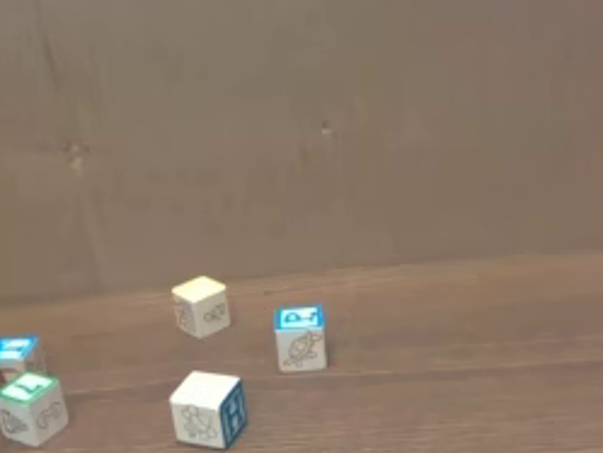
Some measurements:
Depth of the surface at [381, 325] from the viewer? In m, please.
0.539 m.
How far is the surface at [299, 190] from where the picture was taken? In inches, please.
23.9 in.
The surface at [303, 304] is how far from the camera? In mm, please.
581 mm.
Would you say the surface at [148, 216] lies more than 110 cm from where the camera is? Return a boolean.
False
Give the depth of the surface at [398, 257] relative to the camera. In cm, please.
62.7 cm.
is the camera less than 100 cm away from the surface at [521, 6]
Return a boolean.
True
